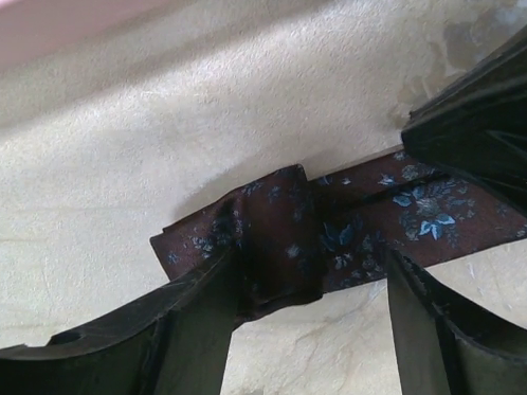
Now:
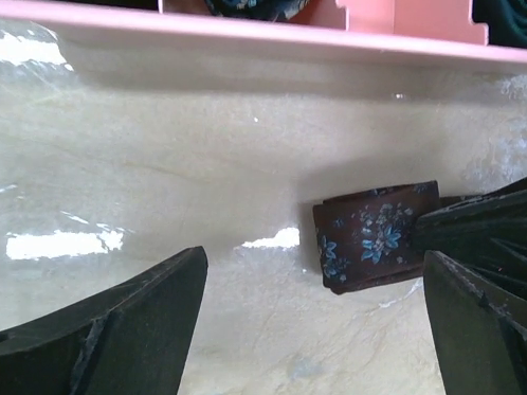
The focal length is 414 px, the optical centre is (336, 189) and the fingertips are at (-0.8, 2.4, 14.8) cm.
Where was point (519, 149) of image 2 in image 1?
[501, 31]
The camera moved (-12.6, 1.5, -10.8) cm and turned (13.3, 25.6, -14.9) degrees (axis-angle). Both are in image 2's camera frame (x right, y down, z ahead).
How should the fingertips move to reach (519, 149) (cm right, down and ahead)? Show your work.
In image 1: (501, 31)
Lens distortion: small
With the camera's turn undone = (501, 31) rotated by (-13.3, -25.6, 14.9) degrees = (325, 161)
Shift in x = 325 − 519 = -194 px
Pixels from centre = 325 − 336 = -11 px
Depth = (focal length × move right − pixels from centre × move ahead) / shift = (414 × (-12.6) − (-11) × (-10.8)) / (-194) = (-5216.4 − 118.8) / (-194) = -5335.2 / (-194) = 27.5 cm
Right of the camera ≈ 12.3 cm
Down from the camera ≈ -2.7 cm
Offset = (right, down, depth) − fingertips = (12.3, -2.7, 27.5) − (-0.8, 2.4, 14.8) = (13.1, -5.1, 12.7) cm
If I closed now, would that point be between the fingertips? no
